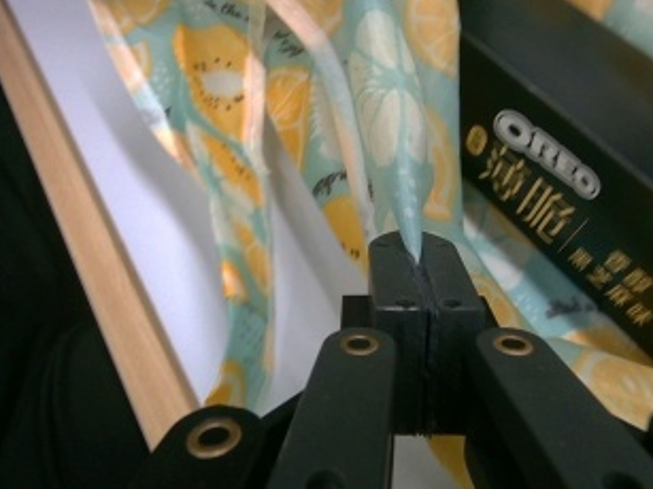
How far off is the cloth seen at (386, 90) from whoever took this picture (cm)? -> About 10.7 cm
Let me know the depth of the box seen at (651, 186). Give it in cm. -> About 11.6 cm
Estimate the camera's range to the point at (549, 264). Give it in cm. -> About 16.0 cm
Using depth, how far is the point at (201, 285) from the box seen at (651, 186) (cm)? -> About 14.0 cm
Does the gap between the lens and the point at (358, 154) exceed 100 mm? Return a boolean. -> True
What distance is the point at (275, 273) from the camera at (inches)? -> About 6.4 in
